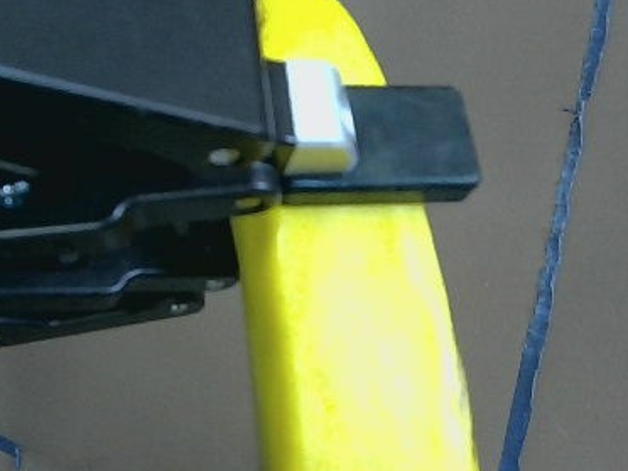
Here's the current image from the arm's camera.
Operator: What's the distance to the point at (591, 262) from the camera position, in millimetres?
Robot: Its depth is about 385 millimetres.
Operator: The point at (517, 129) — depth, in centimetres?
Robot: Looks like 40.3 centimetres.
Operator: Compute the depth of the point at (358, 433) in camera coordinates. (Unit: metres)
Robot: The camera is 0.129 metres from the point at (358, 433).
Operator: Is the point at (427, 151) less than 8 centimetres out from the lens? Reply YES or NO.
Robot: NO
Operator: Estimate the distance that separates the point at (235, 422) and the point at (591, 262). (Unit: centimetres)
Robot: Somewhere around 22.5 centimetres.
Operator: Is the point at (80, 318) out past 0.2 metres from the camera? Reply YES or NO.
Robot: NO
